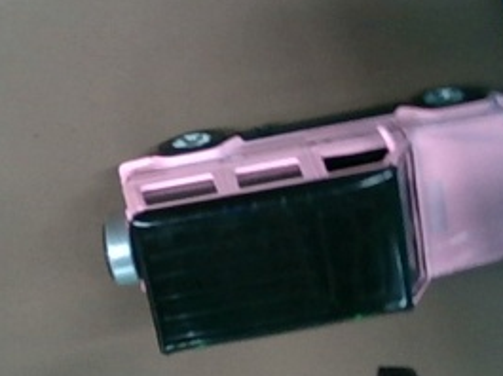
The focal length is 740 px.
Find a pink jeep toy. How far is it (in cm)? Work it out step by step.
Location: (314, 223)
Edge pixels: (306, 122), (342, 318)
Size in pixels = √((342 − 306)² + (318 − 122)²) = 199 px
Physical size ≈ 5.1 cm
Depth = focal length × physical size ÷ size in pixels = 740 × 5.1 ÷ 199 = 19.0 cm
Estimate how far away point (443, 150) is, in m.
0.187
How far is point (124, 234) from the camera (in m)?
0.193
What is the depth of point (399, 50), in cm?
21.8
